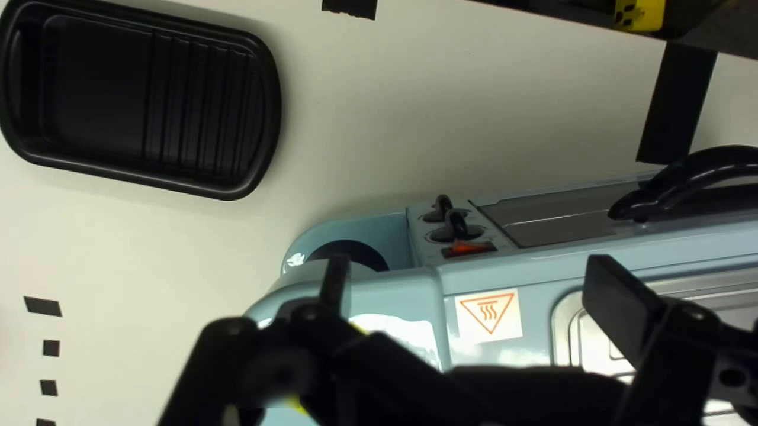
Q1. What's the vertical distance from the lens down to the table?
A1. About 432 mm

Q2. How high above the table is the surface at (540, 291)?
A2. About 202 mm

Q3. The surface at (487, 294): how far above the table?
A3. About 203 mm

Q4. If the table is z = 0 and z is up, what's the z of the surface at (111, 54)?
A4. About 0 mm

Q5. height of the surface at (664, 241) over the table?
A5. About 204 mm

